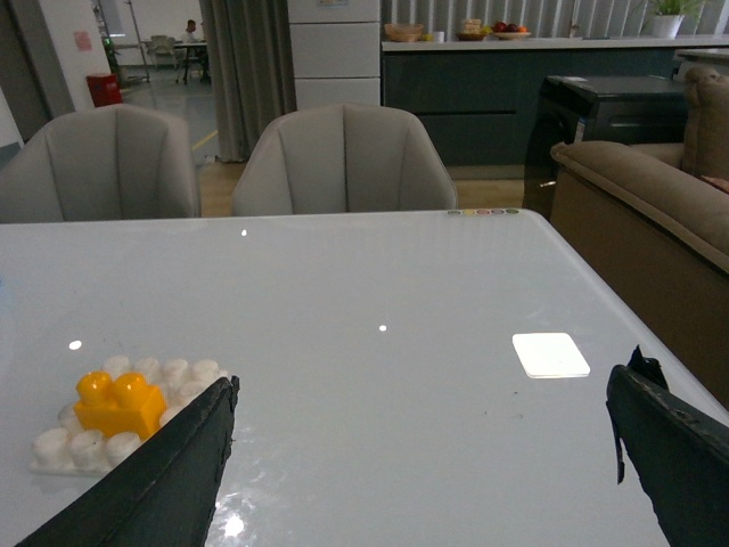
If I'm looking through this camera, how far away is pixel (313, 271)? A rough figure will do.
The depth is 70 centimeters.

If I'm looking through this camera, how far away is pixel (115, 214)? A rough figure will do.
The depth is 110 centimeters.

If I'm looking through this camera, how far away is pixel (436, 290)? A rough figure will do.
The depth is 65 centimeters.

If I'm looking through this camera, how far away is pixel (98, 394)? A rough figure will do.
The depth is 38 centimeters.

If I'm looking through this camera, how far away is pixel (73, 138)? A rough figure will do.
The depth is 104 centimeters.

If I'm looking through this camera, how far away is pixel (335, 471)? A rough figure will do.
The depth is 39 centimeters.

